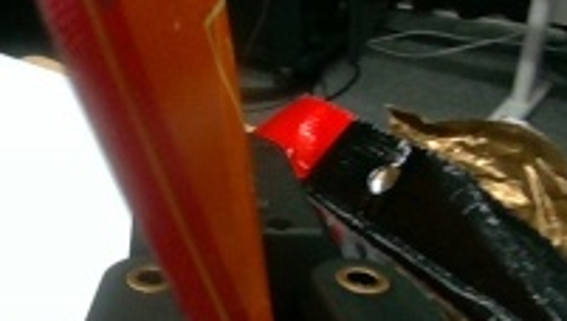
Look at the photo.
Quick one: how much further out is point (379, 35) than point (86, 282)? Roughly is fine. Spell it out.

Seventy inches.

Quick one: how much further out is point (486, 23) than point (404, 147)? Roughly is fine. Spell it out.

Eighty inches.

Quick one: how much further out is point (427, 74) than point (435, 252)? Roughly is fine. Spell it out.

Seventy-one inches.

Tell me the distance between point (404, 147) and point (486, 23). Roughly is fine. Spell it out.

Eighty-five inches.

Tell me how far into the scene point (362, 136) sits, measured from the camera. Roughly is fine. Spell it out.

Eight inches.

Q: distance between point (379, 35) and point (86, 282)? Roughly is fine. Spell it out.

Seventy-five inches.

